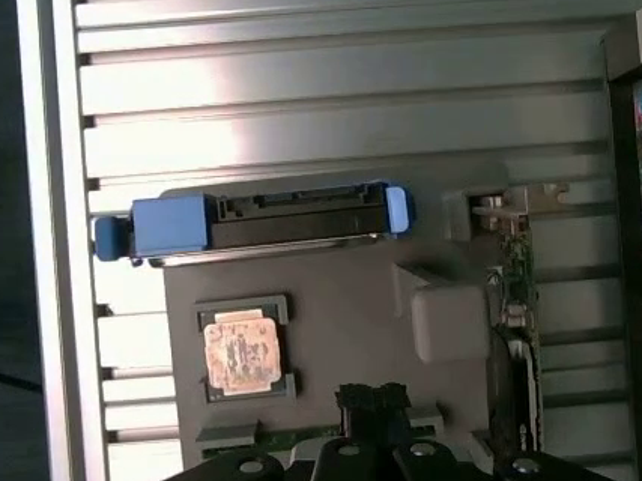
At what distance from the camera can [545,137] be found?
0.37 metres

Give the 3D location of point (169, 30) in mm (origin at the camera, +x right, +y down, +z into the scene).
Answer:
(-96, -133, 371)

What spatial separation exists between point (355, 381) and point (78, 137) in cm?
23.0

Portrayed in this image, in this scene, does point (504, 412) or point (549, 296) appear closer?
point (504, 412)

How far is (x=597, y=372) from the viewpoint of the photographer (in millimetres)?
373

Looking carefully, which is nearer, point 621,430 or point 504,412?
point 504,412

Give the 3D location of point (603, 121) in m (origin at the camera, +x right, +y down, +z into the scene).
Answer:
(0.180, -0.076, 0.366)

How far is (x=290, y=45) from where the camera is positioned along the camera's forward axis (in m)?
0.37

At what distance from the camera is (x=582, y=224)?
370 millimetres

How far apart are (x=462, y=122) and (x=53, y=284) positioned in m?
0.28

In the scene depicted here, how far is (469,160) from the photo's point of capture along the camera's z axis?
36.8 centimetres

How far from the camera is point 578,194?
14.56 inches

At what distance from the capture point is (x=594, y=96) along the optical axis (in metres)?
0.37

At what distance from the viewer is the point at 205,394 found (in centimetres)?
35.7

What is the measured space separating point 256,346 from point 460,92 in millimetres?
203

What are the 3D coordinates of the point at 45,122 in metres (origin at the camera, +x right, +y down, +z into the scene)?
(-0.174, -0.075, 0.374)

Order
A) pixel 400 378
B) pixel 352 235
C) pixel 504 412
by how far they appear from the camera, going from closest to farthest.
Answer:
pixel 352 235
pixel 504 412
pixel 400 378

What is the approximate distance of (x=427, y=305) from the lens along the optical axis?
0.23 meters

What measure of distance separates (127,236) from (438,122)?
0.22 metres

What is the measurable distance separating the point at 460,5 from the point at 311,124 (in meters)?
0.12

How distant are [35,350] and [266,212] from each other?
3.810 ft

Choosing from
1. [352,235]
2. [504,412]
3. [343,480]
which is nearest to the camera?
[343,480]

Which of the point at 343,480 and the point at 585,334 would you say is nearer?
the point at 343,480
